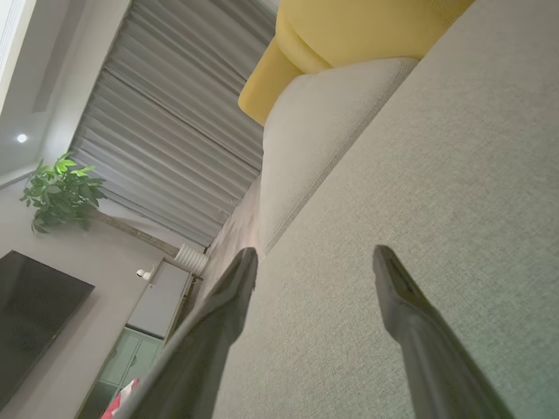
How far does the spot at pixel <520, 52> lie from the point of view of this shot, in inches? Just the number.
8.3
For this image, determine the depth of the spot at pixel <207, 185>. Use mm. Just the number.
4043
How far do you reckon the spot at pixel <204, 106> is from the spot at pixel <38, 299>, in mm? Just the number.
2553
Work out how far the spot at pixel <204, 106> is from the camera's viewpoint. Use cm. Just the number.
366.5
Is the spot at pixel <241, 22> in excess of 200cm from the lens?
Yes
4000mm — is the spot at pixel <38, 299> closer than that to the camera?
Yes
